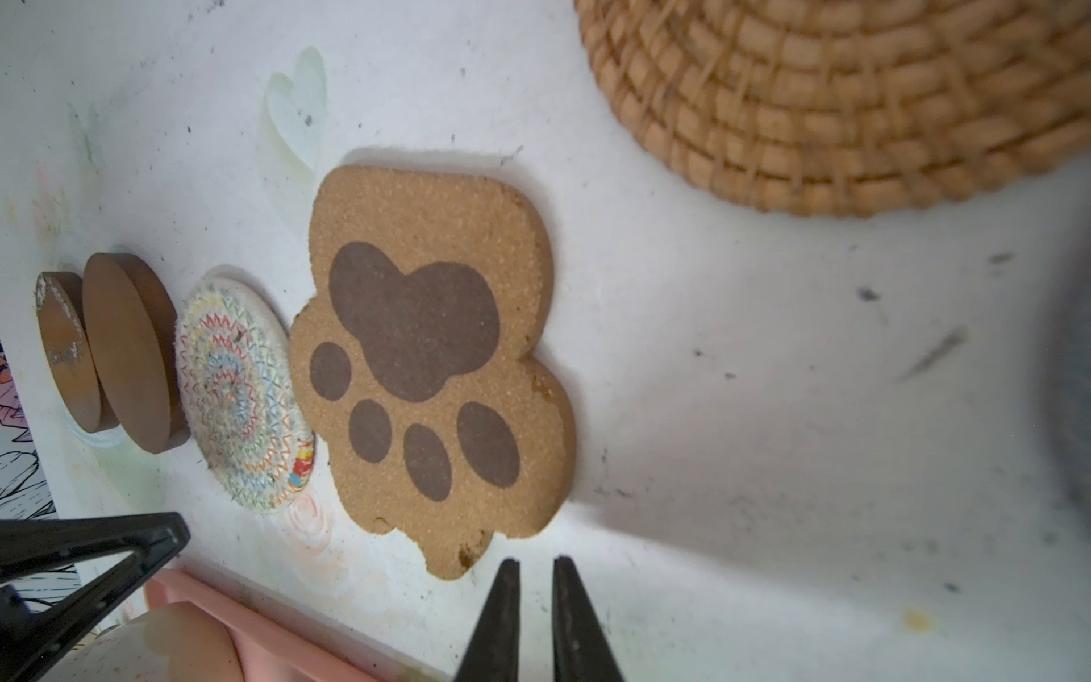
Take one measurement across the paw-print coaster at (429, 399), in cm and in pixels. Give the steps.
Real size ≈ 12.0 cm
Opposite edges: (402, 171), (455, 577)
Size in the image = sqrt((455 - 402)^2 + (577 - 171)^2) = 409 px
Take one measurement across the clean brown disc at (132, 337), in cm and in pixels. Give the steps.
Real size ≈ 11.0 cm
Opposite edges: (124, 254), (143, 449)
Size in the image = sqrt((143 - 124)^2 + (449 - 254)^2) = 196 px
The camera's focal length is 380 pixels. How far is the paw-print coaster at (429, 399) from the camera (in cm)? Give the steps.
Distance = focal length * real size / size in the image = 380 * 12.0 / 409 = 11.1 cm
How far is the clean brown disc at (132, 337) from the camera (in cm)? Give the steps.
Distance = focal length * real size / size in the image = 380 * 11.0 / 196 = 21.3 cm
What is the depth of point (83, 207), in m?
0.236
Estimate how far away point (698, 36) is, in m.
0.070
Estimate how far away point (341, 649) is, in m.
0.186
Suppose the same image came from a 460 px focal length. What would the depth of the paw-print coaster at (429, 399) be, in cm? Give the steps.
Distance = focal length * real size / size in the image = 460 * 12.0 / 409 = 13.5 cm
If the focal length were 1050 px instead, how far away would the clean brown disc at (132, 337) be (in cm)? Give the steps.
Distance = focal length * real size / size in the image = 1050 * 11.0 / 196 = 58.9 cm
